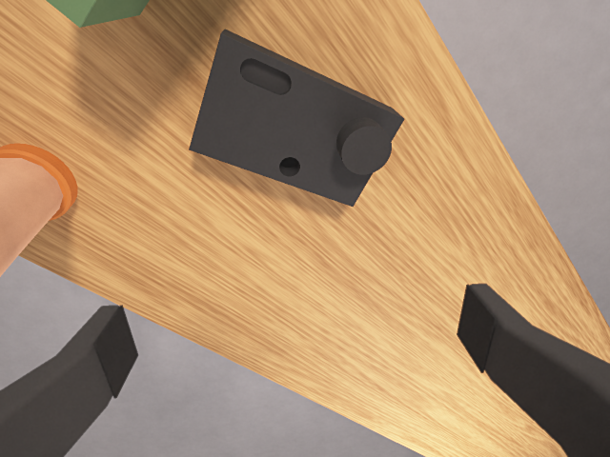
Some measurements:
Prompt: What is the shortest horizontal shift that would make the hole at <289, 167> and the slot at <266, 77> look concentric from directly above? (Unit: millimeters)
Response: 94

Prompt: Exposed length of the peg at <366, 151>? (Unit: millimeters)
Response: 29

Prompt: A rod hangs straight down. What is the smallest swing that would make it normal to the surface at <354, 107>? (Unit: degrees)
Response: 0

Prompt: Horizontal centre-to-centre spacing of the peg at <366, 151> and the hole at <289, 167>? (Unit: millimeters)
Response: 80

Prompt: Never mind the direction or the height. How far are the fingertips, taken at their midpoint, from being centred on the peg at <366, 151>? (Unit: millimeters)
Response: 104

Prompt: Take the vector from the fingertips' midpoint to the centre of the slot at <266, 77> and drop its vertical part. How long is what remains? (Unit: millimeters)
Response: 17

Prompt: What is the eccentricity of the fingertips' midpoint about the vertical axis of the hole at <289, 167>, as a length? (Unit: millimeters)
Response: 77

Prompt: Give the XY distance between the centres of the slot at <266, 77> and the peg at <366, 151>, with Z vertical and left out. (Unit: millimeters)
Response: 116

